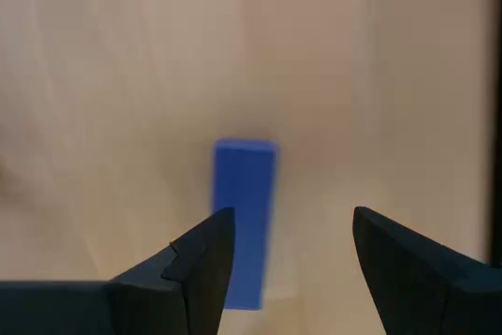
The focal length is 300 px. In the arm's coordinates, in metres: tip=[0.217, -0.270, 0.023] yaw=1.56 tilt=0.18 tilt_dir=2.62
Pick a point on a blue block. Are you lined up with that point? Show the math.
Blue block: at (245, 156)
Spot straight below the gripper: (271, 181)
Gap right in the image ≈ -0.015 m
Gap up in the image ≈ 0.019 m
Image right, in the arm's axes = (cos(yaw), sin(yaw)) = (cos(1.56), sin(1.56)) = (0.011, 1.000)
Image up, in the arm's axes = (-sin(yaw), cos(yaw)) = (-1.000, 0.011)
Move = gap right * image right + gap up * image up = -0.015 * (0.011, 1.000) + 0.019 * (-1.000, 0.011) = (-0.019, -0.015) m
New position = tip + move = (0.217, -0.270) + (-0.019, -0.015) = (0.198, -0.285) m
Length of the move = sqrt((-0.019)^2 + (-0.015)^2) = 0.024 m
Lined up (within 0.02 m)? 0.024 >= 0.02, so no
